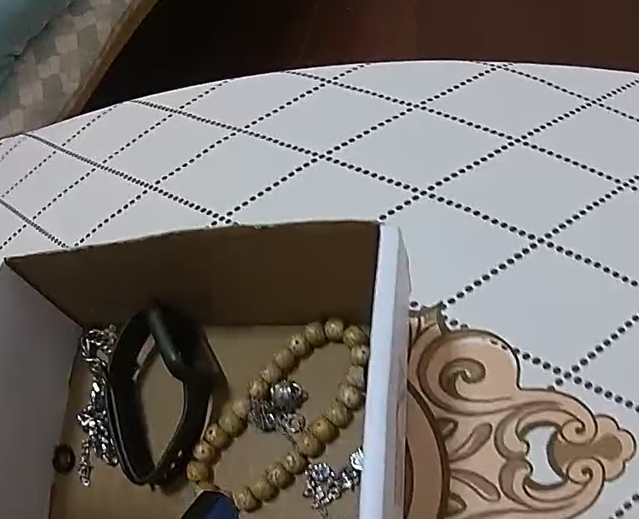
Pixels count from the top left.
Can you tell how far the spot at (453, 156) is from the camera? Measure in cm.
26.1 cm.
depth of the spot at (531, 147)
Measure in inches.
10.0 in.
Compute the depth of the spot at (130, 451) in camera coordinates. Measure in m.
0.199 m.
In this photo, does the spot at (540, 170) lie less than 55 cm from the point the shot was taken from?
Yes.
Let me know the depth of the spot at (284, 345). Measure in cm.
22.0 cm.
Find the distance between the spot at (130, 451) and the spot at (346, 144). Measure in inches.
7.4 in.
